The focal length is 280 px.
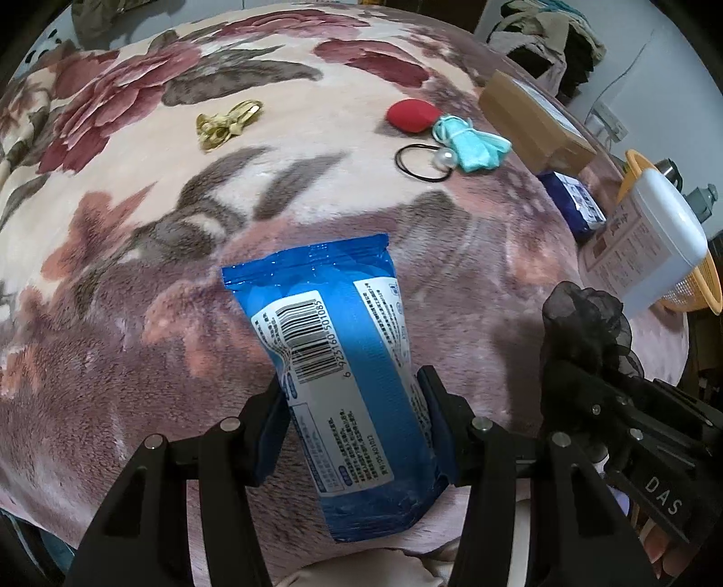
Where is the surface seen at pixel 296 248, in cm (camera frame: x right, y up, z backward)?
(-2.6, 2.1, -10.9)

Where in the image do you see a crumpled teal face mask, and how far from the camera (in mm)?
(471, 142), 220 mm

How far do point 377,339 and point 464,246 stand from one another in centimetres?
15.0

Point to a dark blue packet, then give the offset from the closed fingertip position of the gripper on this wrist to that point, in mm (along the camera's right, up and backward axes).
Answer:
(574,202), offset (247, 149, -108)

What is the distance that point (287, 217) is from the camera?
0.645 feet

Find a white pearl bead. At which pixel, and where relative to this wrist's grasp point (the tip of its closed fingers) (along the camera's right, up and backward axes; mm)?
[445,158], offset (79, 168, -96)

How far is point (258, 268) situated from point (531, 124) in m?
0.362

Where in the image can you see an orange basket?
(706,279)

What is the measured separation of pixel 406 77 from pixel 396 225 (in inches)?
10.97

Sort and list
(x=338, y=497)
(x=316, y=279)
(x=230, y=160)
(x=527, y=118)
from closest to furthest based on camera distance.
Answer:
(x=338, y=497) < (x=316, y=279) < (x=230, y=160) < (x=527, y=118)

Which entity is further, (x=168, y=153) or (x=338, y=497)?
(x=168, y=153)

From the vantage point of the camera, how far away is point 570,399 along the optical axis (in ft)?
0.327

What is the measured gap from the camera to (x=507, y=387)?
0.537 ft

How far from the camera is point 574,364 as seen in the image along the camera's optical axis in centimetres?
10.5

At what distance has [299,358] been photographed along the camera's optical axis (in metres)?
0.089

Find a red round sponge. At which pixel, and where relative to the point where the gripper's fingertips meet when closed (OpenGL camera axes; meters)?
(410, 115), offset (0.050, 0.222, -0.102)

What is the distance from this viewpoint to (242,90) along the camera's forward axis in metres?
0.267

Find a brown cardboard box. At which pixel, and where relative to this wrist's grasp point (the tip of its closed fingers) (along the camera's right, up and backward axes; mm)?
[533,122], offset (217, 259, -115)

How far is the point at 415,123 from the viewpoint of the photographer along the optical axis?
0.236 meters

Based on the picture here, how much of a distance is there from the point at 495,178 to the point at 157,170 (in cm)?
35.4

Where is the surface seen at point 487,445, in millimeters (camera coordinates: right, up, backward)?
(35, -40, -64)

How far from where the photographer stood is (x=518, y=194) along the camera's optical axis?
0.232m

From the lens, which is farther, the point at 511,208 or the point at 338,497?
the point at 511,208
